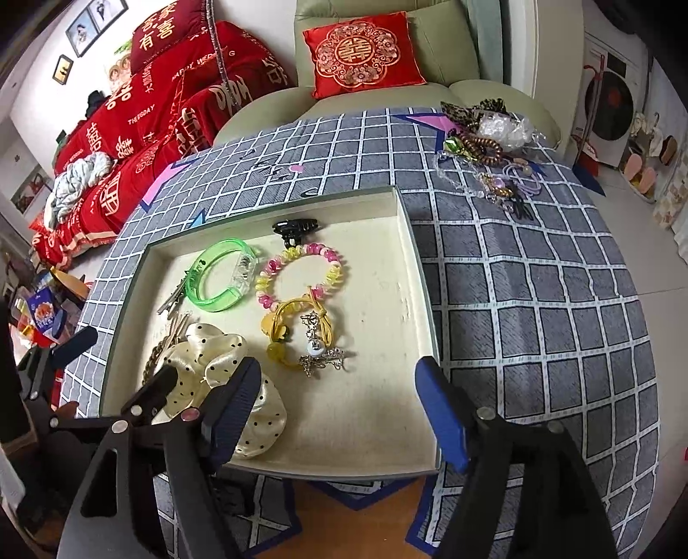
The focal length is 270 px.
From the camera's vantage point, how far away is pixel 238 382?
3.68 inches

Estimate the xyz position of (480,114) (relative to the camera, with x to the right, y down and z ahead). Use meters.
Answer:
(0.192, -0.240, 0.253)

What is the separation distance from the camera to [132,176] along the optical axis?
0.911m

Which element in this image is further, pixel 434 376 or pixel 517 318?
pixel 517 318

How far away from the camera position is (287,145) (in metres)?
0.353

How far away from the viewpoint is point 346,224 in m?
0.240

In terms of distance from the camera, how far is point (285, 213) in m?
0.234

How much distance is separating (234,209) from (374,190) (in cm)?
18.3

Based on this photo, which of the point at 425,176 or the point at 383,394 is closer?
the point at 383,394

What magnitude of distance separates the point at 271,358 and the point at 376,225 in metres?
0.146

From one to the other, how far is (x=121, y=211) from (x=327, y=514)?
1.602 m

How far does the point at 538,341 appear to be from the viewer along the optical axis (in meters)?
0.151

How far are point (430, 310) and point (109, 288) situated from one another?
1.450ft

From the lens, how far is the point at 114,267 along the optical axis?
1.070 ft

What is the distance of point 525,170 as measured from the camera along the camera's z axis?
234 millimetres

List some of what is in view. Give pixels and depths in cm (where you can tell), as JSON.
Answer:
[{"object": "red cushion", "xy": [361, 51]}, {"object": "green bangle", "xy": [219, 275]}, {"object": "cream tray", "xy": [387, 430], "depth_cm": 14.9}, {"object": "yellow hair tie", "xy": [292, 331]}, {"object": "silver charm", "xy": [323, 359], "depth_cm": 17.8}, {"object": "cream dotted scrunchie", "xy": [214, 348], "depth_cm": 15.4}]

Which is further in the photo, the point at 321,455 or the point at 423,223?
the point at 423,223

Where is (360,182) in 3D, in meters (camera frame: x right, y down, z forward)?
(0.026, -0.122, 0.272)
